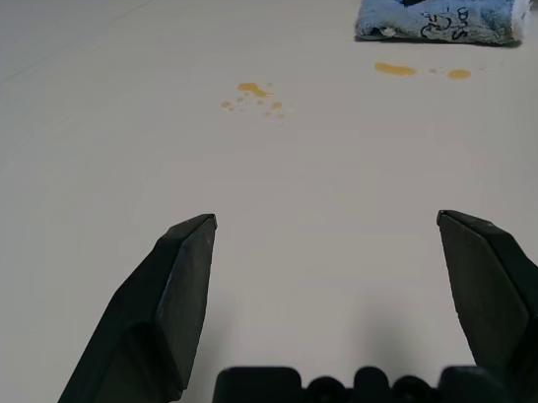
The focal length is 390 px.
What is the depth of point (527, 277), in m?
0.081
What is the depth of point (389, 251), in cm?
19.9
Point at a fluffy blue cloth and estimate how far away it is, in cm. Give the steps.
Location: (482, 7)
Edge pixels: (361, 8), (528, 8)
Size in the image = 528 - 361 = 167 px
True size ≈ 16.6 cm
Depth = focal length * true size / size in the image = 390 * 16.6 / 167 = 38.8 cm
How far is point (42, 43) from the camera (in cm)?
47.0
